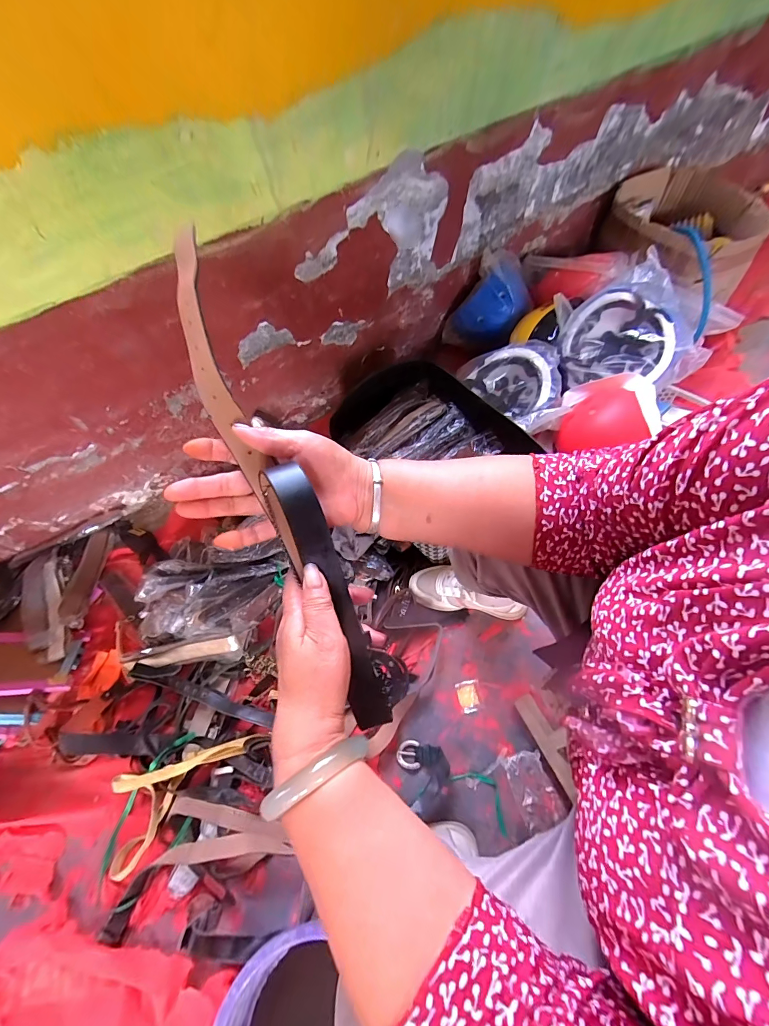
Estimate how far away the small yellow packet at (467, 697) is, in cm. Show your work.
Opposite edges: (465, 680), (471, 714)
Physical size ≈ 6.6 cm
Size in pixels = √((471 − 465)² + (714 − 680)²) = 35 px
Focal length ≈ 380 px
Distance = focal length × physical size ÷ size in pixels = 380 × 6.6 ÷ 35 = 71.7 cm
